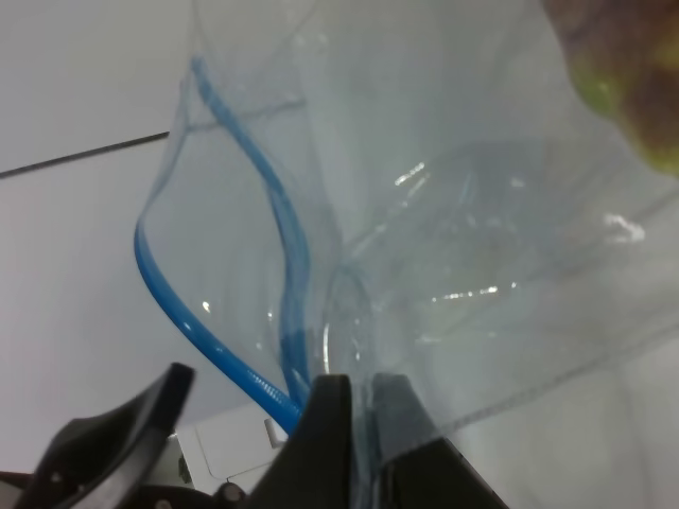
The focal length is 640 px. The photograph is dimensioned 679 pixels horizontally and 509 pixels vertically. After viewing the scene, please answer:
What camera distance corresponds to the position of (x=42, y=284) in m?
0.690

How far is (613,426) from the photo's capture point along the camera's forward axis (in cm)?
33.2

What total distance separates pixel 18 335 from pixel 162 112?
0.288 meters

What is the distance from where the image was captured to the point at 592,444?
0.358 meters

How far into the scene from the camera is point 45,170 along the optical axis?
0.664 m

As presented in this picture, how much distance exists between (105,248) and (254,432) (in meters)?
0.505

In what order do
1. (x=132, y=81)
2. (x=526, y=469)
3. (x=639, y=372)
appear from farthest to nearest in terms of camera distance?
(x=132, y=81) → (x=526, y=469) → (x=639, y=372)

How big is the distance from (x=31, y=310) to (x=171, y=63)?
11.97 inches

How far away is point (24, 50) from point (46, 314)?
0.272 m

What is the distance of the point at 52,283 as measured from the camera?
69.0 centimetres

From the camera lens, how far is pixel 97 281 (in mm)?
696

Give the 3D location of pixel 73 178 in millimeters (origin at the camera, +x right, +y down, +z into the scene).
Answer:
(-275, -84, 673)

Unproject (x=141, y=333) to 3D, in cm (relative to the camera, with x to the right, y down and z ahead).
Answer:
(-21.8, 8.4, 71.6)

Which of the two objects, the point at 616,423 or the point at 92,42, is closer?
the point at 616,423

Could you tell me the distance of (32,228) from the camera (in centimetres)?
67.8

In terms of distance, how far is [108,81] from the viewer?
2.087ft

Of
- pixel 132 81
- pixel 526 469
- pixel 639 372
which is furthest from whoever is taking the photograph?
pixel 132 81

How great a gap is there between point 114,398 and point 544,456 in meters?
0.496

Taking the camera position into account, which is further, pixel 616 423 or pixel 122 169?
pixel 122 169

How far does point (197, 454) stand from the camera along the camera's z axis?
42.65 inches

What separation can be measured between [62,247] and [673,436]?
23.67 inches

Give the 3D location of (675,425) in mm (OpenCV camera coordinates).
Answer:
(148, 73, 283)

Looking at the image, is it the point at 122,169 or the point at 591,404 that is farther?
the point at 122,169
